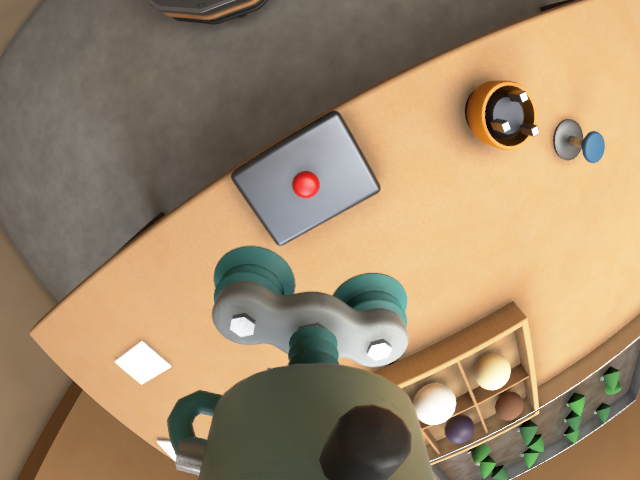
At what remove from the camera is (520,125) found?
34.8 centimetres

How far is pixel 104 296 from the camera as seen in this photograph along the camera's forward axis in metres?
0.510

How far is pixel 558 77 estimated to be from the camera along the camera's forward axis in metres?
0.373

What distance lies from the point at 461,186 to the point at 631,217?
0.445m

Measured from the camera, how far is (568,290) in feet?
1.760

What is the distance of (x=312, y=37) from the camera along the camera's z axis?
101.0 cm

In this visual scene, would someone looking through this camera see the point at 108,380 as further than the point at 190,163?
No

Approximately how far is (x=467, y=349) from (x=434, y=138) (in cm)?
35.2

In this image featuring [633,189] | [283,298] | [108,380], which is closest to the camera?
[283,298]

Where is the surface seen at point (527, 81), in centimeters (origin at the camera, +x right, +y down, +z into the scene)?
(30.2, -23.1, 37.9)

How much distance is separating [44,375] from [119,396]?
1.101 metres

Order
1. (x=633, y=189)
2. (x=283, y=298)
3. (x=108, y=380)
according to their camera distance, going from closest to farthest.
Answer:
(x=283, y=298), (x=633, y=189), (x=108, y=380)

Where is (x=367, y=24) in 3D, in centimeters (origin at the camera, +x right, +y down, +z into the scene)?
(16.7, -75.9, 99.2)

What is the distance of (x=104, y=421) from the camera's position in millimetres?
1139

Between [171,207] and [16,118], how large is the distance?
0.971 m

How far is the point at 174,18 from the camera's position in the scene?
0.870 meters

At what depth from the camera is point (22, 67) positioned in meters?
0.932

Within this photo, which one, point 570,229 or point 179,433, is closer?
point 179,433

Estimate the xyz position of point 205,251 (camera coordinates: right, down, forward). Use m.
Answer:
(-0.172, 0.017, 0.478)

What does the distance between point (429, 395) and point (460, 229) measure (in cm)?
31.7

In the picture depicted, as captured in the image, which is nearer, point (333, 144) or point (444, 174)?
point (333, 144)

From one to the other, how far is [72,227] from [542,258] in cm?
175.3

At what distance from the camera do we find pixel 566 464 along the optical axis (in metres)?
1.193
